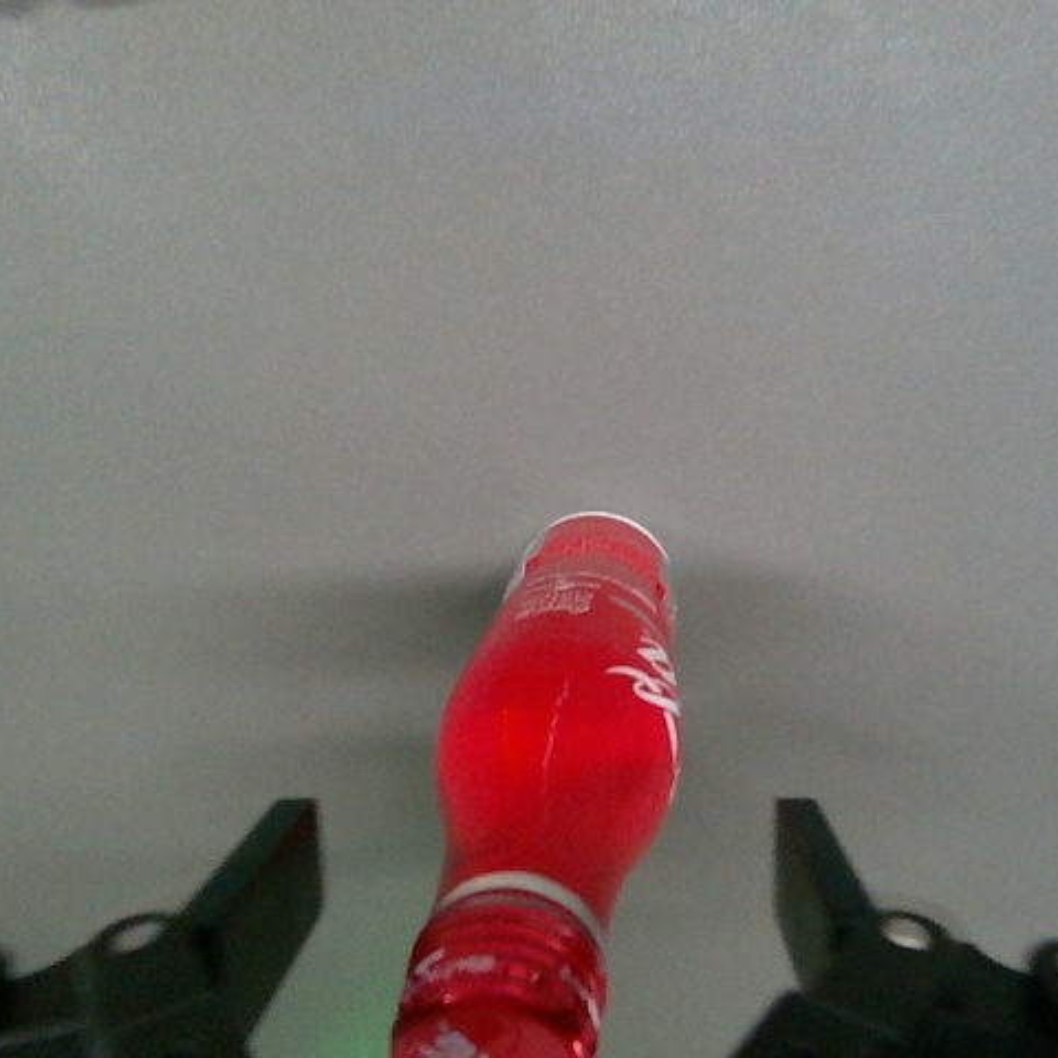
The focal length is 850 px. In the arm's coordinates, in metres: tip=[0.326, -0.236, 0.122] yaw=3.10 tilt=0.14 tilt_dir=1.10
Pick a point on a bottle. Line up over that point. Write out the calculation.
Bottle: at (560, 737)
Going straight down, the gripper lands at: (585, 585)
Offset right in the image ≈ 0.005 m, after correcting for the viewing angle (in raw pixels, the point is left of the landing spot)
Offset up in the image ≈ 0.021 m, after correcting for the viewing angle (in raw pixels, the point is below the landing spot)
Image right, in the arm's axes = (cos(yaw), sin(yaw)) = (cos(3.10), sin(3.10)) = (-0.999, 0.042)
Image up, in the arm's axes = (-sin(yaw), cos(yaw)) = (-0.042, -0.999)
Move = offset right × image right + offset up × image up = 0.005 × (-0.999, 0.042) + 0.021 × (-0.042, -0.999) = (-0.006, -0.021) m
Target = tip + move = (0.326, -0.236) + (-0.006, -0.021) = (0.320, -0.257) m
Length of the move = √((-0.006)² + (-0.021)²) = 0.022 m
Lined up before the move (within 0.02 m)? 0.022 ≥ 0.02, so no
